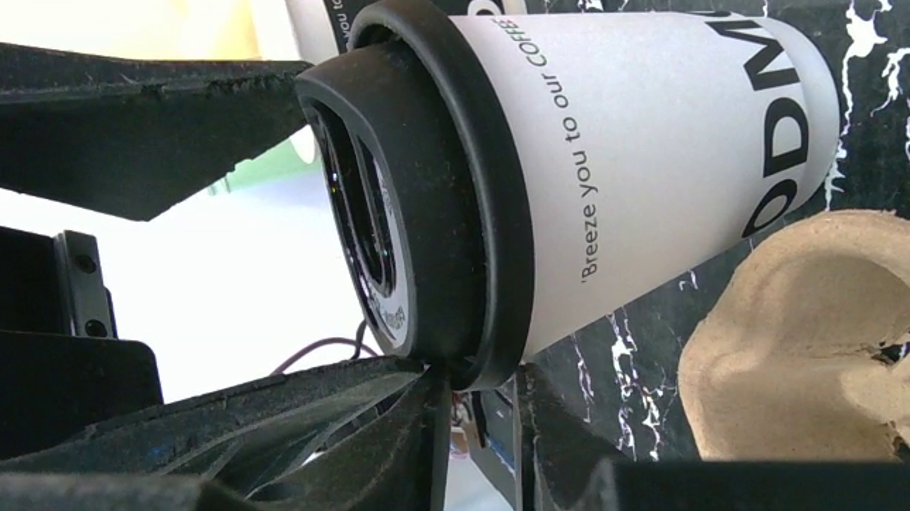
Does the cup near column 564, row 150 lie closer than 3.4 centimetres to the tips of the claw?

No

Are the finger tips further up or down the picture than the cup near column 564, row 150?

Down

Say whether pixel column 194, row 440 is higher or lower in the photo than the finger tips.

Lower

